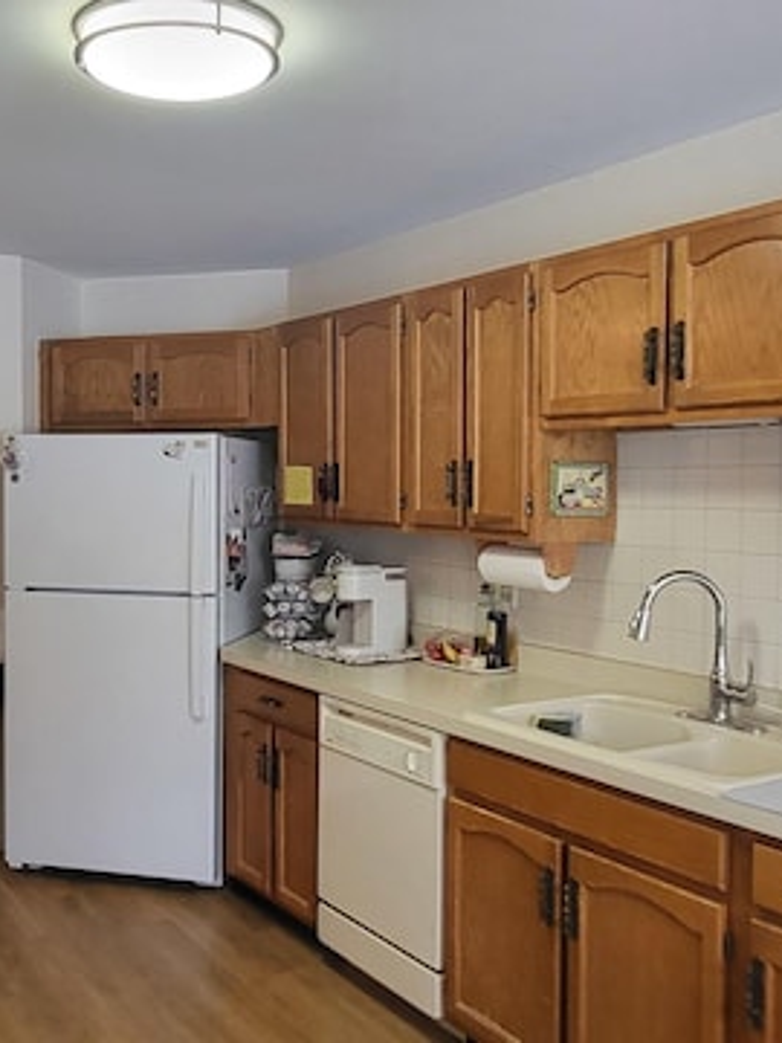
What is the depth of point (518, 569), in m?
3.178
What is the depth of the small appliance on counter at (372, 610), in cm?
375.0
